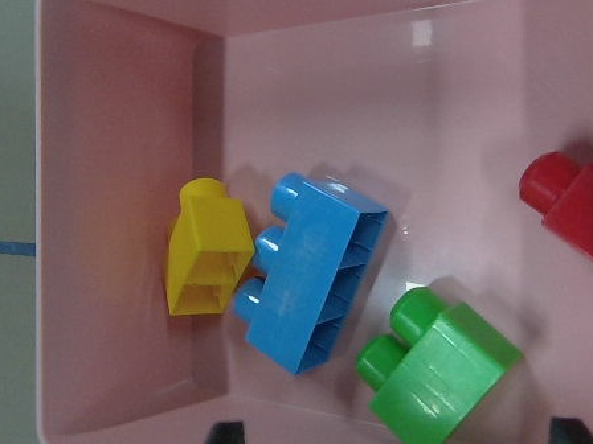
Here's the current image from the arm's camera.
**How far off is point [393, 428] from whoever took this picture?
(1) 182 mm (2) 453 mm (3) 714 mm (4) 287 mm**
4

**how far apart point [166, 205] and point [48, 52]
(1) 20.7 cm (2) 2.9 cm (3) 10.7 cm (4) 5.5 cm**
3

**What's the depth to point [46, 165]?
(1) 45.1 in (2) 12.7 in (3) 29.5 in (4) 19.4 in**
2

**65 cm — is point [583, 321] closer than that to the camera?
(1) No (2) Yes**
2

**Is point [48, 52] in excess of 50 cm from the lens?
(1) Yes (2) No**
2

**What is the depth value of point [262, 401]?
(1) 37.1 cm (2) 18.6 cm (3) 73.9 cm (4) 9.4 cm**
1

